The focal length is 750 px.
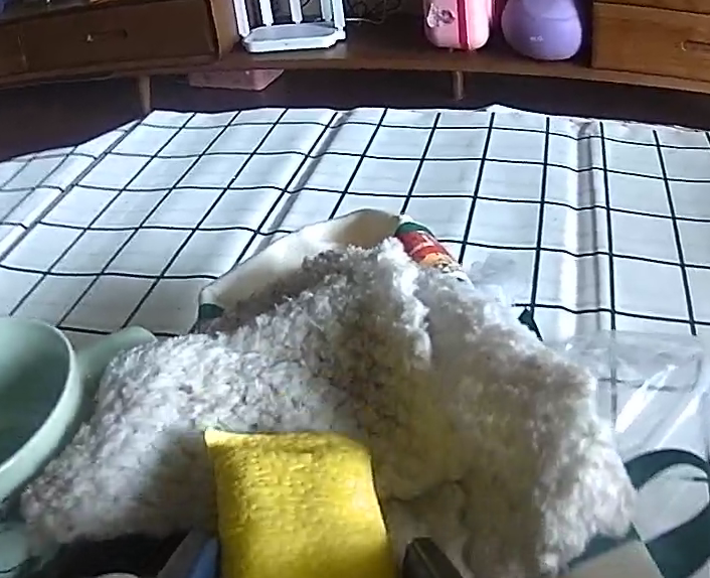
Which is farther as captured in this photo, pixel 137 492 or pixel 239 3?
pixel 239 3

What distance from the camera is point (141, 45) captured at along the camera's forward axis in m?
1.76

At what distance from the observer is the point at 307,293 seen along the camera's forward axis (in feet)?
0.75

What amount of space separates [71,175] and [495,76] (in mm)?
1394

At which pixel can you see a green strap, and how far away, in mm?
(685, 496), 192 mm

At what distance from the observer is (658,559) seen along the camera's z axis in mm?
182

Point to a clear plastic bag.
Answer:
(665, 386)

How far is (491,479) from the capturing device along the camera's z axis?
167 mm

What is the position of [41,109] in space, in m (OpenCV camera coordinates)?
(-0.903, -0.545, 2.020)

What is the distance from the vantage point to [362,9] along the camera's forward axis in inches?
72.41

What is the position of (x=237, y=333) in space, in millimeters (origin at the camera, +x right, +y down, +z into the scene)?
(-36, 14, 232)

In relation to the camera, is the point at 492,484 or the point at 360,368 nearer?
the point at 492,484

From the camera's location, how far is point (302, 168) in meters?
0.48

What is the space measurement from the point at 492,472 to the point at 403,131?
1.229 ft

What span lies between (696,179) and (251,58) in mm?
1460

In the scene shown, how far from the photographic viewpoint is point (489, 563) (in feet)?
0.55

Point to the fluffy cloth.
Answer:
(333, 376)

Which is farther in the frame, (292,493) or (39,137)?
(39,137)

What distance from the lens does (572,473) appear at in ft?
0.50

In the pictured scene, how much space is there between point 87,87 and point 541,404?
84.63 inches
